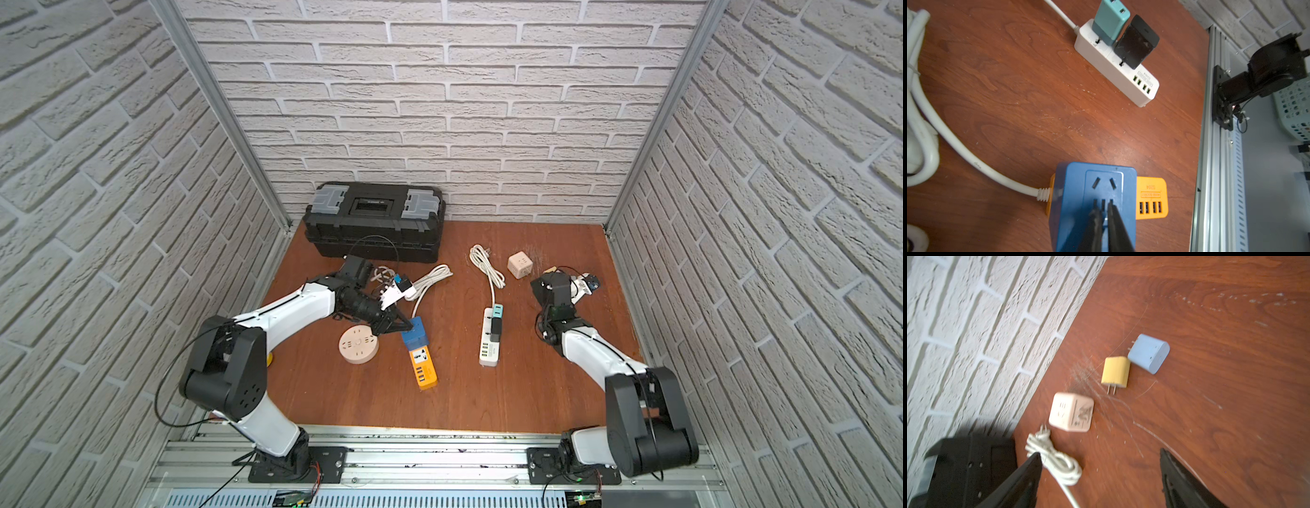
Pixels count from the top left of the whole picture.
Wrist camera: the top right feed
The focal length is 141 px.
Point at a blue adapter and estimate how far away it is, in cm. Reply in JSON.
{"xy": [1074, 196], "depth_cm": 8.5}
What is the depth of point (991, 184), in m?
0.145
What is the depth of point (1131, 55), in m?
0.216
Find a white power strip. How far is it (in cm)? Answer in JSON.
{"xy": [1116, 69], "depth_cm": 22.1}
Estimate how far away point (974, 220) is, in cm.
13.3
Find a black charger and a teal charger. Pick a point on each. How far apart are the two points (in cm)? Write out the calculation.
Black charger: pixel (1136, 41), depth ≈ 19.9 cm
Teal charger: pixel (1109, 19), depth ≈ 19.6 cm
Gap in the image plane ≈ 4.6 cm
Depth gap = 19.9 - 19.6 = 0.3 cm
Total distance = sqrt(gap in the image plane^2 + depth gap^2) = sqrt(4.6^2 + 0.3^2) = 4.6 cm
